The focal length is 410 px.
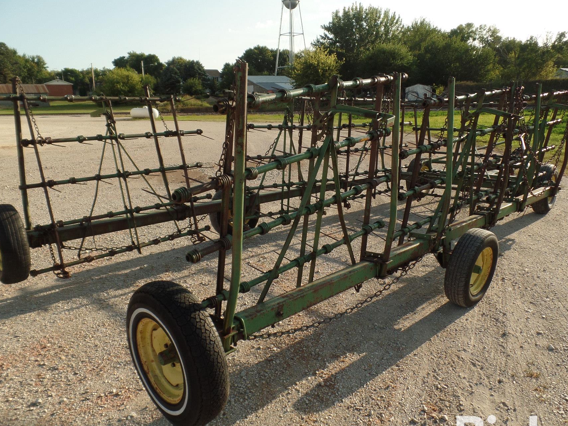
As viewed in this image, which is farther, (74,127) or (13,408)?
(74,127)

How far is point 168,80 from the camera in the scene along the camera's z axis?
183ft

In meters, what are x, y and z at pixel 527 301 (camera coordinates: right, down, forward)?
(2.73, 1.00, 4.53)

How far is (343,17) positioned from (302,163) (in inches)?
2060

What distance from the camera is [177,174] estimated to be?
11.2 meters

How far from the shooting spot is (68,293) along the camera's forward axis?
15.5 feet

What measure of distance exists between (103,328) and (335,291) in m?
2.33

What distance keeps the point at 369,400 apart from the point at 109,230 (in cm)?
339

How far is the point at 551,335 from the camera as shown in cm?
390

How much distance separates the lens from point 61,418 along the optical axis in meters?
2.92

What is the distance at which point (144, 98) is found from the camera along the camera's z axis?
521 cm

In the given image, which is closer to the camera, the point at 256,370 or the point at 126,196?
the point at 256,370

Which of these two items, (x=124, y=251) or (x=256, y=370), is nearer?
(x=256, y=370)

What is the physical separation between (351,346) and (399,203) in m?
5.21

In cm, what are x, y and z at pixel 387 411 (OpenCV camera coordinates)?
(77, 147, 298)

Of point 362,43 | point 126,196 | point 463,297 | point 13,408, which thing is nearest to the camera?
point 13,408

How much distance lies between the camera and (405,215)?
180 inches

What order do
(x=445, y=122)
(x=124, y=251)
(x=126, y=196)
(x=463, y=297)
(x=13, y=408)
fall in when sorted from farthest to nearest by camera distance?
1. (x=126, y=196)
2. (x=445, y=122)
3. (x=124, y=251)
4. (x=463, y=297)
5. (x=13, y=408)

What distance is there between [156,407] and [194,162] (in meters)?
10.0

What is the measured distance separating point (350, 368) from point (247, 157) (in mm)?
2389

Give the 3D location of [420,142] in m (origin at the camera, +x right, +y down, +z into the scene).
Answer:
(1.50, -0.78, 4.49)

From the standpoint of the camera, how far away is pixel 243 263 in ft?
17.9

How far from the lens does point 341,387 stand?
323 centimetres
